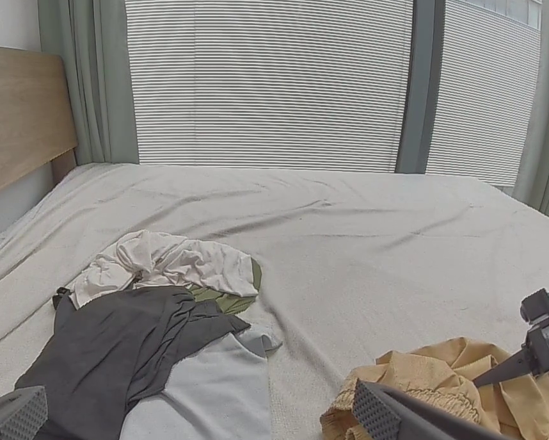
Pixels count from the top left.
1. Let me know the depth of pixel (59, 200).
roughly 85.4 centimetres
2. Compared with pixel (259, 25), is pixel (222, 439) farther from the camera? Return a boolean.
false
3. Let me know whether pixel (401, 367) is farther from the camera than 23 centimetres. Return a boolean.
true
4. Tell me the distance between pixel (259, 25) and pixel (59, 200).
roughly 111.0 centimetres
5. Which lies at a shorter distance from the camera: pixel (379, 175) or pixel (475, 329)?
pixel (475, 329)
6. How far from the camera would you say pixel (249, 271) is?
roughly 62.1 centimetres
